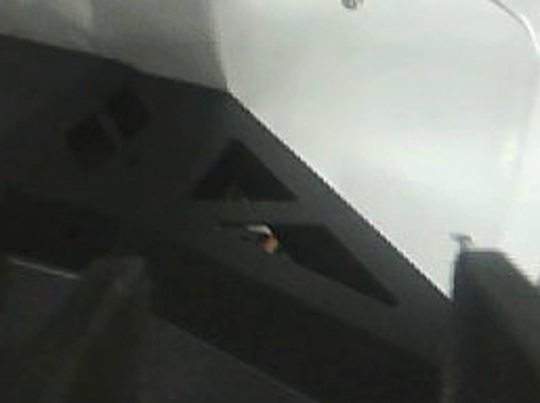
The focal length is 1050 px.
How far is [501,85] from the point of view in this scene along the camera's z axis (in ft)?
1.264

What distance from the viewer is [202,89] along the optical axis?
1.361ft

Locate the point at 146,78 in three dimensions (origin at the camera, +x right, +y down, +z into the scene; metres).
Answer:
(-0.049, -0.048, 0.413)

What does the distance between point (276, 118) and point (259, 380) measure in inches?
6.59

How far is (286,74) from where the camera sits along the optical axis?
406 millimetres

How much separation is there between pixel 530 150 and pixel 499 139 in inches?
0.51

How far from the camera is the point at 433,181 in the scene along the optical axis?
1.425 ft

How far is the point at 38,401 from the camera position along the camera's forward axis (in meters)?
0.088

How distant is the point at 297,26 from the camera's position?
38.6cm

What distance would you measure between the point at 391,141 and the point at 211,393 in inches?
6.45

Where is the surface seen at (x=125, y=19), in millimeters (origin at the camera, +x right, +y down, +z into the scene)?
(-57, -71, 408)

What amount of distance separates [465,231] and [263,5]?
0.460 ft

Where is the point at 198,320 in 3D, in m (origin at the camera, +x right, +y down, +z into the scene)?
(-0.019, 0.031, 0.284)

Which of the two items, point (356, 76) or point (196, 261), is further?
point (356, 76)

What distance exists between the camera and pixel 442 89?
39.4 centimetres

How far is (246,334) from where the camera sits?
283 mm

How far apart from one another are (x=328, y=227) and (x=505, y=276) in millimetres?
214

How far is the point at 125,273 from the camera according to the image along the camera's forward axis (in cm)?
11.4
